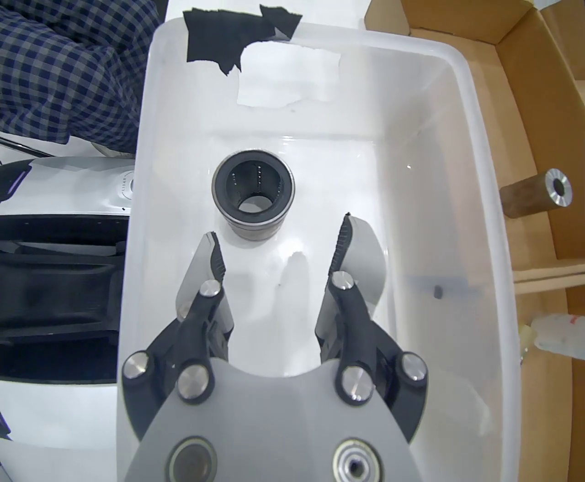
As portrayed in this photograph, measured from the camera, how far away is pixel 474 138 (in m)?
0.121

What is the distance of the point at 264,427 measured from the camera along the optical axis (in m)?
0.049

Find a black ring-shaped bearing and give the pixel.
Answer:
[255,201]

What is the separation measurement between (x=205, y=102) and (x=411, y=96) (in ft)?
0.529

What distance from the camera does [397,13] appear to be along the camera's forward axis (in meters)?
0.182

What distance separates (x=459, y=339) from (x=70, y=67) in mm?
558

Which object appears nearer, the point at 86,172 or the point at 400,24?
the point at 400,24

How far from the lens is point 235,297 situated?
0.616 ft

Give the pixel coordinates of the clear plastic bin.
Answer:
[475, 114]

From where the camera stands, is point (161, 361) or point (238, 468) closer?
point (238, 468)

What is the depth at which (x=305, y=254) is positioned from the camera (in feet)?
0.655

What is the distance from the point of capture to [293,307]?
191mm

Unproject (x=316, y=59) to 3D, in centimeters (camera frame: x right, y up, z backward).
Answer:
(2.2, 11.2, -13.6)

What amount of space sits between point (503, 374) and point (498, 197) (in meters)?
0.095

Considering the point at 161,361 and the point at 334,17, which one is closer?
the point at 161,361

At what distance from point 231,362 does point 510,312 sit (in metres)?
0.191

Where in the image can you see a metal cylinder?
[537,194]

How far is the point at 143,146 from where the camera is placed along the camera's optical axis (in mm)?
105

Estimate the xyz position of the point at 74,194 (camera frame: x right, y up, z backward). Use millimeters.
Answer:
(-416, 76, -423)

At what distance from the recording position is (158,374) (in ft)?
0.216
